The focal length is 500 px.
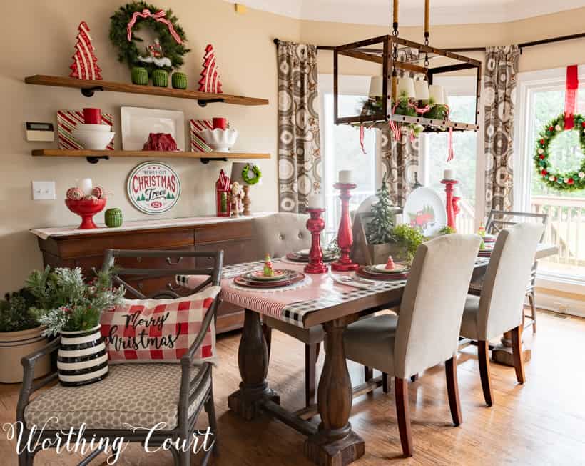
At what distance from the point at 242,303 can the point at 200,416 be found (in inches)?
33.9

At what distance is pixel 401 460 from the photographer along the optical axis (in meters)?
2.16

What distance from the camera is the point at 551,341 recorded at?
3600 millimetres

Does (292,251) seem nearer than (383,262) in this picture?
No

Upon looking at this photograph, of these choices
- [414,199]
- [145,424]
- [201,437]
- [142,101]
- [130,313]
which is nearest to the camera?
[145,424]

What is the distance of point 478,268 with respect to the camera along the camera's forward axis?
292 centimetres

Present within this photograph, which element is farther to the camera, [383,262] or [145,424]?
[383,262]

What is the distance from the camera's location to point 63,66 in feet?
10.9

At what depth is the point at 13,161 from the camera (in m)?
3.17

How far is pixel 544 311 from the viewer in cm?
439

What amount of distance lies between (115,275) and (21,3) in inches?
81.2

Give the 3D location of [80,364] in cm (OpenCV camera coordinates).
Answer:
(-73, 45, 172)

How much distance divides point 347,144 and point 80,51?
2.61m

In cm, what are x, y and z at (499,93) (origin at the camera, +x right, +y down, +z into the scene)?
(190, -128, 455)

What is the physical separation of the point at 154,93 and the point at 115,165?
591mm

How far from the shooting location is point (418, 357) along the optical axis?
217cm

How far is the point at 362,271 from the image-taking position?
2414mm

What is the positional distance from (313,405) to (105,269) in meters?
1.25

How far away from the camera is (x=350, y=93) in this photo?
15.6ft

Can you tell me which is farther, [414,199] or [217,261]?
[414,199]

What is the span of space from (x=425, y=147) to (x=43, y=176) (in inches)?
136

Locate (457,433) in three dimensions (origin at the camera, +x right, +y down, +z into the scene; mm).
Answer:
(787, 954, 2371)

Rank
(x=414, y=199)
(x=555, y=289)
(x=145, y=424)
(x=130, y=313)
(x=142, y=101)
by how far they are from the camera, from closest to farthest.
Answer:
(x=145, y=424) → (x=130, y=313) → (x=414, y=199) → (x=142, y=101) → (x=555, y=289)
